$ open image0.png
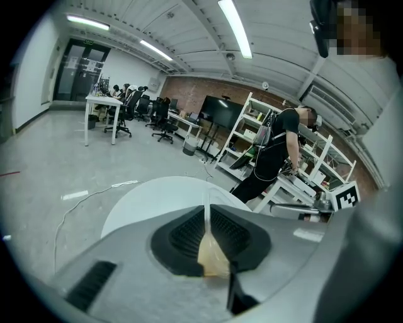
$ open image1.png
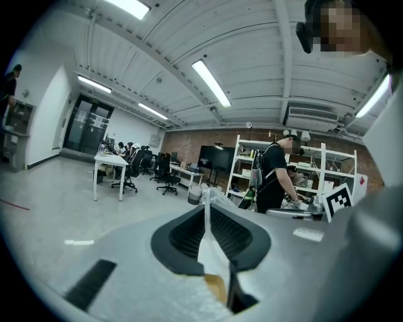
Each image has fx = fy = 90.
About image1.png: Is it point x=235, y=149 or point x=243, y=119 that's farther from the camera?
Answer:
Point x=243, y=119.
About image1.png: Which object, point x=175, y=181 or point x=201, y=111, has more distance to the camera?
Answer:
Point x=201, y=111.
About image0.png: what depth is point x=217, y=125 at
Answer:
Roughly 2.84 metres.
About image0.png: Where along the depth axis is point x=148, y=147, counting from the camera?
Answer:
Roughly 2.08 metres.
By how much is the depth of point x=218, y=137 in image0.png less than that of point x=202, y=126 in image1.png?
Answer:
1.27 metres.
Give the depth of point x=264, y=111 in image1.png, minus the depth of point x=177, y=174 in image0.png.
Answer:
1.00 metres.
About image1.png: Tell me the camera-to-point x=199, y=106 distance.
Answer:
Roughly 3.18 metres.
